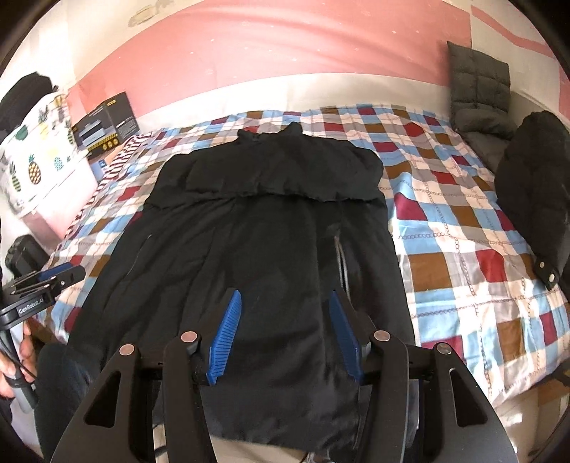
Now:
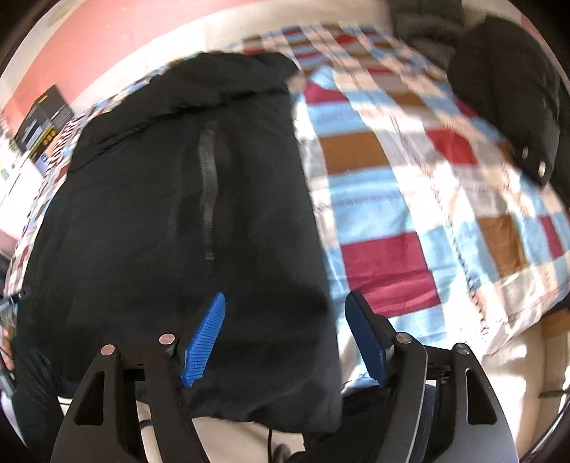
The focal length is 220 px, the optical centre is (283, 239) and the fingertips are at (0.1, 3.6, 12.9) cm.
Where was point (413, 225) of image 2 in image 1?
[460, 331]
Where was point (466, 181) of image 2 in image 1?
[495, 295]
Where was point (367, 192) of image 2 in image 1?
[437, 307]
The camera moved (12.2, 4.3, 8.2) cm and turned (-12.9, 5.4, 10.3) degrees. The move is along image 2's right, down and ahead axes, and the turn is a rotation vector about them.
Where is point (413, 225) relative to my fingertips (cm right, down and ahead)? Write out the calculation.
In image 1: (460, 331)
Lens distortion: too large to triangulate
Depth ≈ 16.6 cm
Right of the camera ≈ 11.2 cm
Down from the camera ≈ -1.2 cm
From the fingertips = (right, down, depth) - fingertips = (11.2, -1.2, 16.6) - (0.1, 3.6, 12.9) = (11.1, -4.8, 3.7) cm
Between the fingers? no
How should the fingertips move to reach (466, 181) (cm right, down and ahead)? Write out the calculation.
In image 1: (495, 295)
Lens distortion: too large to triangulate
Depth ≈ 18.1 cm
Right of the camera ≈ 21.0 cm
Down from the camera ≈ -6.7 cm
From the fingertips = (right, down, depth) - fingertips = (21.0, -6.7, 18.1) - (0.1, 3.6, 12.9) = (20.9, -10.3, 5.2) cm
Between the fingers? no
